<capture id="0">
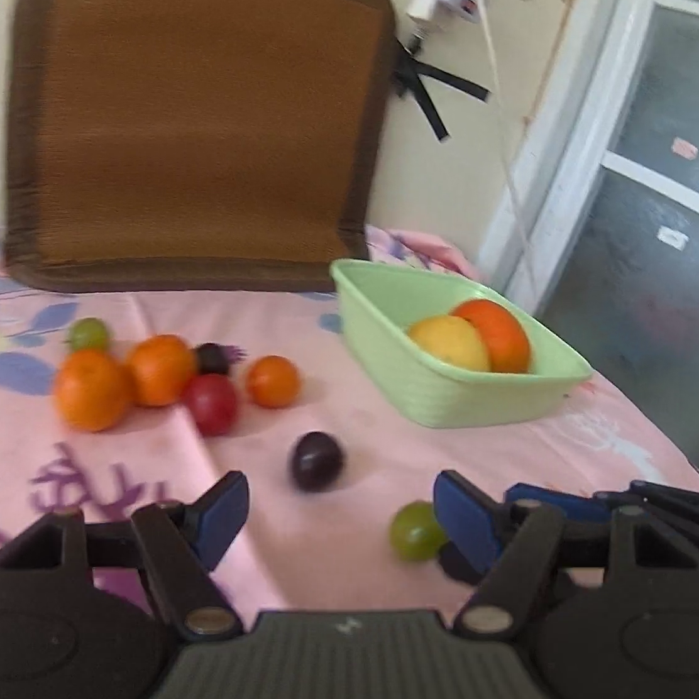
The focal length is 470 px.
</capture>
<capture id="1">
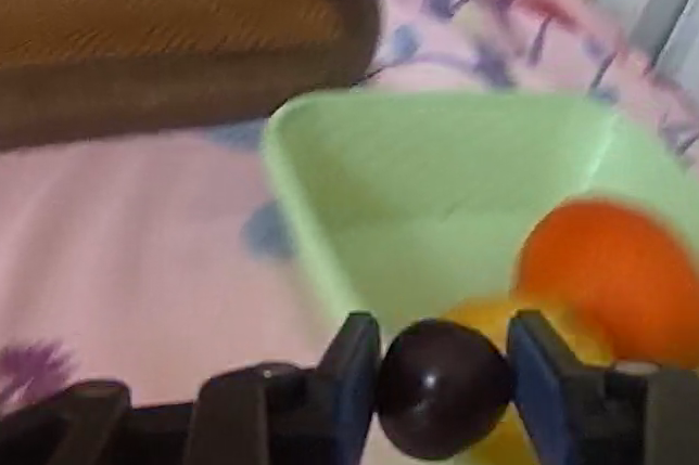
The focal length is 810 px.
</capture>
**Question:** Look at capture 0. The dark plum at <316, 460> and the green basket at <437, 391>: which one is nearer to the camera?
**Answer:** The dark plum sits closer.

